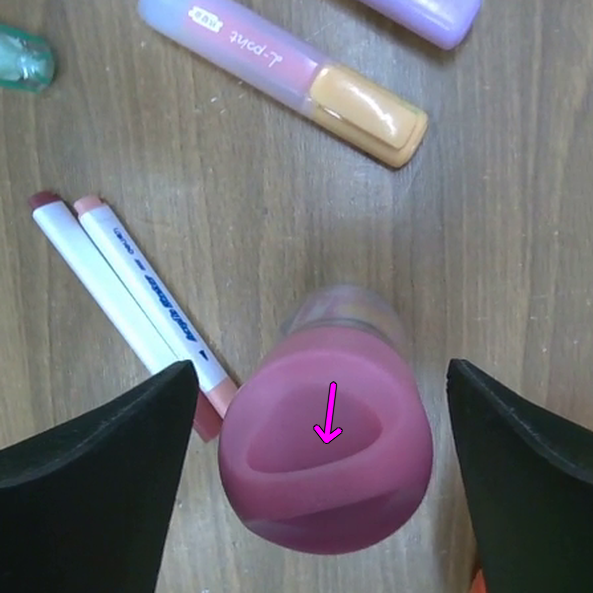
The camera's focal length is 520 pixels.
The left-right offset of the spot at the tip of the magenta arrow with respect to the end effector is 0.3 centimetres to the right.
